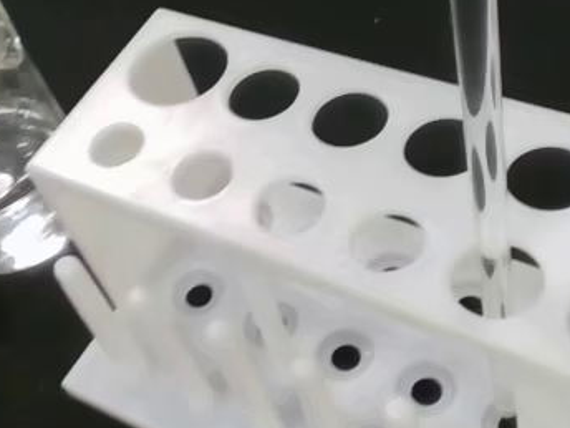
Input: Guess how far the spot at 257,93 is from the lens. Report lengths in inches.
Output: Approximately 12.6 inches
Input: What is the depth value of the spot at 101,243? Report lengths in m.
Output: Approximately 0.320 metres
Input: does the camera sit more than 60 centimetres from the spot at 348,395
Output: No
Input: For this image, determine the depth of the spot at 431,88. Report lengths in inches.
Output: Approximately 10.9 inches
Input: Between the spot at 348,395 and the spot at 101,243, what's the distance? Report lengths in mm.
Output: Approximately 91 millimetres
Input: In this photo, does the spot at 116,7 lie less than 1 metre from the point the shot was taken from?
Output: Yes
